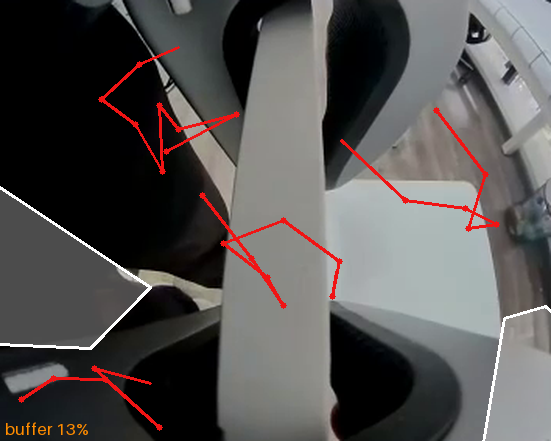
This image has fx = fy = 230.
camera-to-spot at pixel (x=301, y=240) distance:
5.3 centimetres
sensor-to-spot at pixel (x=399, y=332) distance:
7.0 centimetres
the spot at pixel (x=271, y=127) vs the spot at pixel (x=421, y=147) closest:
The spot at pixel (x=271, y=127)
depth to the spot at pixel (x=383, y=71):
5.9 centimetres
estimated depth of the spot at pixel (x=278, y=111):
6.4 centimetres
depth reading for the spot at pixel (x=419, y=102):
6.6 centimetres
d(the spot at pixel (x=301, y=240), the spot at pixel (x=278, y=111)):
3.8 centimetres
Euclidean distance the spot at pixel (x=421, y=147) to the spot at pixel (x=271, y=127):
116.2 centimetres
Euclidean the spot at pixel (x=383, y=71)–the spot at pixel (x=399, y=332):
8.6 centimetres
